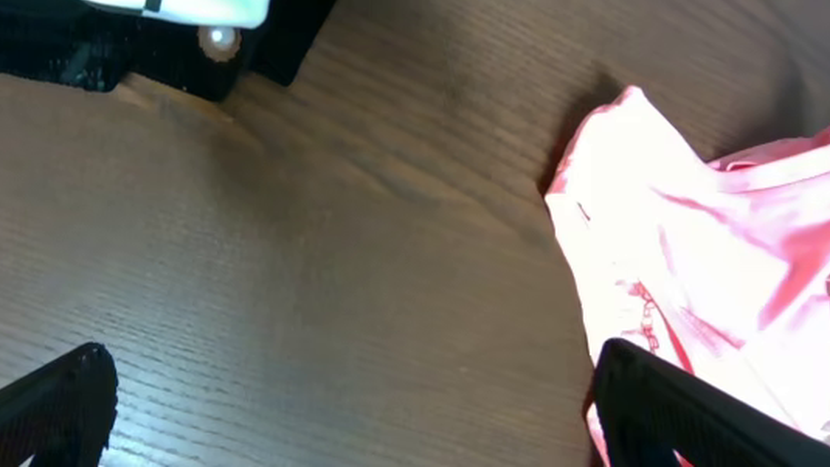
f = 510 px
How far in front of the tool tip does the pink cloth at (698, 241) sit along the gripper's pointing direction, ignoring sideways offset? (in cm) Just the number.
20.5

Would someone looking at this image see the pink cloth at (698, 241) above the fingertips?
yes

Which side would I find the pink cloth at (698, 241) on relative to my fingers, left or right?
right

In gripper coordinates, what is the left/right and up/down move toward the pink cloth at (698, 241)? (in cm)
right 22.9; down 10.0

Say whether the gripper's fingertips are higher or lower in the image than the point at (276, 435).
higher

